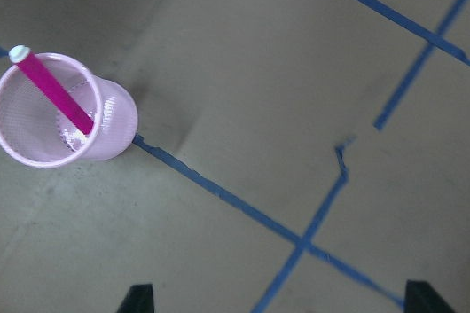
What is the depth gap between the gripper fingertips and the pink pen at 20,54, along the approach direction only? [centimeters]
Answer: 15.4 centimeters
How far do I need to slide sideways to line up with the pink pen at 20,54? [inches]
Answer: Left 7.1 inches
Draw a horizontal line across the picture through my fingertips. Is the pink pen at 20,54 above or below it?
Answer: Above
